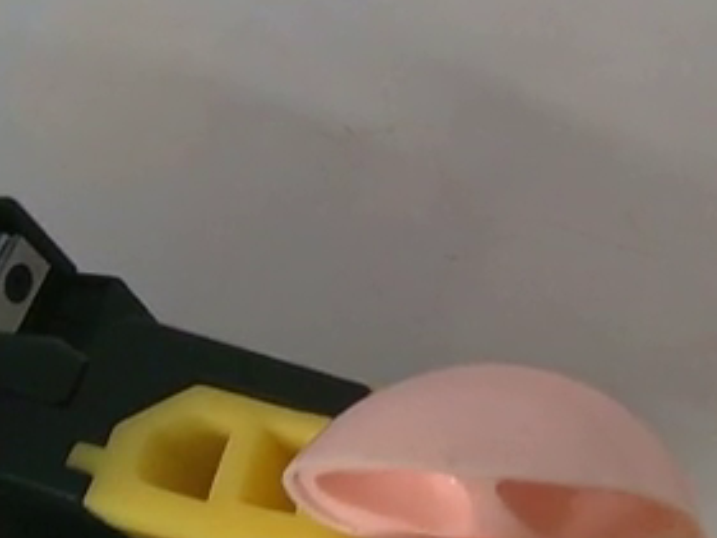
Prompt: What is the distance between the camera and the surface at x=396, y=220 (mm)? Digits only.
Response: 255

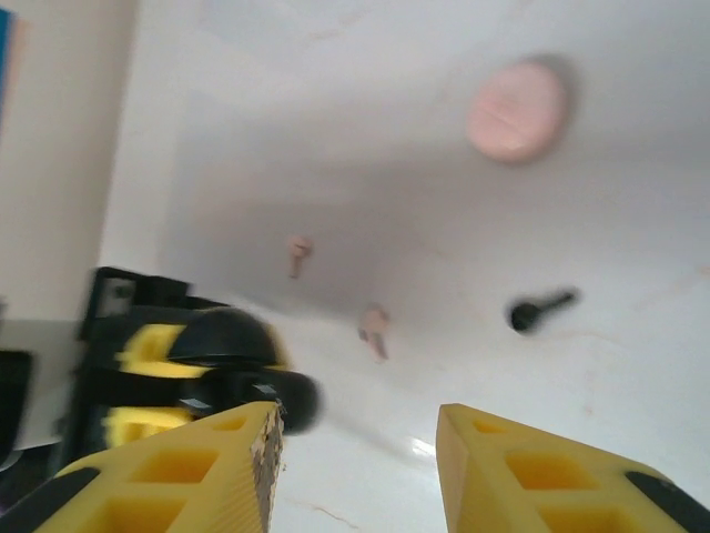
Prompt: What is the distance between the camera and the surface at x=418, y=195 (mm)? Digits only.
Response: 269

